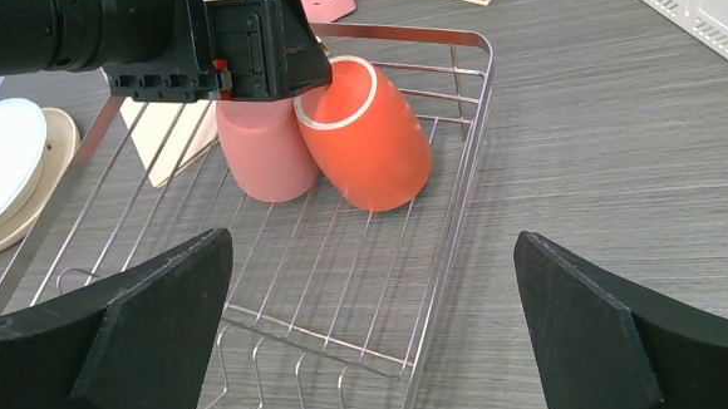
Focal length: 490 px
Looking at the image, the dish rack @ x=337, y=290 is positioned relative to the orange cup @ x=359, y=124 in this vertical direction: down.
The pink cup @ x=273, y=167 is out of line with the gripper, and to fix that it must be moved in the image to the right.
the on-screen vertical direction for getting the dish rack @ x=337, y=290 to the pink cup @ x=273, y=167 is up
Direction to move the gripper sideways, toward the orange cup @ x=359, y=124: left.
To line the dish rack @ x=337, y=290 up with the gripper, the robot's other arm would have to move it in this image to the right.
